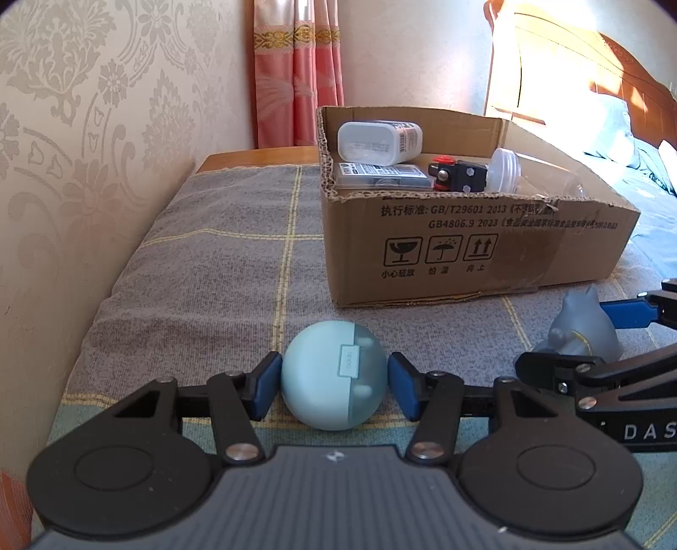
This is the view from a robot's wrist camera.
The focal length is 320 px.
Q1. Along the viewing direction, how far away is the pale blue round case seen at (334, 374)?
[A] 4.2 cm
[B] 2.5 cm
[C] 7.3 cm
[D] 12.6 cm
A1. [D]

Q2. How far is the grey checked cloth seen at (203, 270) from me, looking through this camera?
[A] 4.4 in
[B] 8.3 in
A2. [B]

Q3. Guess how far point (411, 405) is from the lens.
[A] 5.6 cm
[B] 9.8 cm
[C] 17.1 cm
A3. [B]

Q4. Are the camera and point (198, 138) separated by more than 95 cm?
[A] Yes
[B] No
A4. [B]

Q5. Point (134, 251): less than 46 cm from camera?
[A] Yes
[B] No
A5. [A]

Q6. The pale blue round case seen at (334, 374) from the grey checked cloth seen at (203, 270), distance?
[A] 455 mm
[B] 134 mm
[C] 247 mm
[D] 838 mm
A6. [B]

